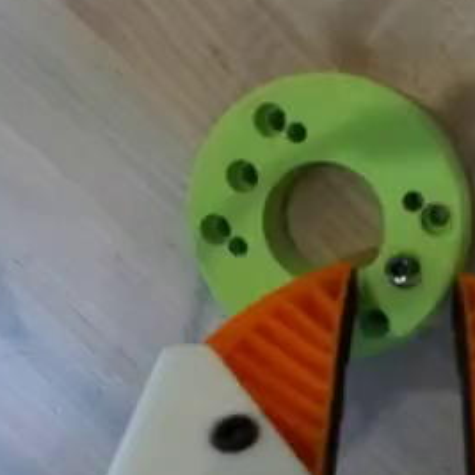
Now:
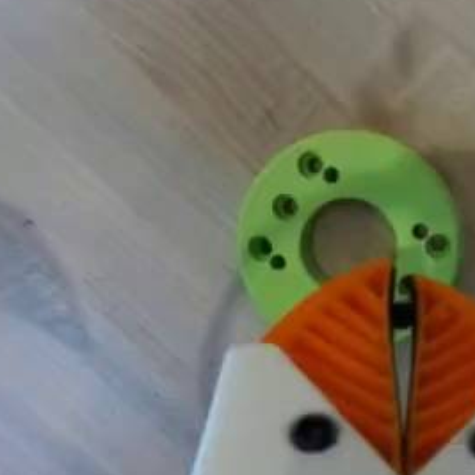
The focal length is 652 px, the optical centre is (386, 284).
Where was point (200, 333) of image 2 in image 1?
[145, 322]
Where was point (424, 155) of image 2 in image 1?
[414, 99]
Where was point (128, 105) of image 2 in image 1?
[49, 44]
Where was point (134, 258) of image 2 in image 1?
[66, 232]
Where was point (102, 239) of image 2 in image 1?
[28, 208]
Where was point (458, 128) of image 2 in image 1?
[454, 68]
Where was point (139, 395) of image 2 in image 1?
[81, 392]
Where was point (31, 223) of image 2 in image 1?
out of view
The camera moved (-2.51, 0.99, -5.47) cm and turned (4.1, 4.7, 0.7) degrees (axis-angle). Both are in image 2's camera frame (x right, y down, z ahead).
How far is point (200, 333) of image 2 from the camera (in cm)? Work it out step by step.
Same point in image 1: (145, 322)
Lens distortion: small
Corrected for the turn = (145, 322) rotated by (-4.1, -4.7, -0.7) degrees = (81, 375)
Disparity in x = 81 - 200 = -119 px
Pixels from centre = 81 - 386 = -305 px
Depth = (focal length × move right - pixels from centre × move ahead) / disparity = (652 × (-2.51) - (-305) × (-5.47)) / (-119) = (-1636.52 - 1668.35) / (-119) = -3304.87 / (-119) = 27.8 cm
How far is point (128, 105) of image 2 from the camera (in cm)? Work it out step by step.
Same point in image 1: (49, 44)
Lens distortion: small
Corrected for the turn = (49, 44) rotated by (-4.1, -4.7, -0.7) degrees = (-16, 90)
Disparity in x = -16 - 128 = -144 px
Pixels from centre = -16 - 386 = -402 px
Depth = (focal length × move right - pixels from centre × move ahead) / disparity = (652 × (-2.51) - (-402) × (-5.47)) / (-144) = (-1636.52 - 2198.94) / (-144) = -3835.46 / (-144) = 26.6 cm
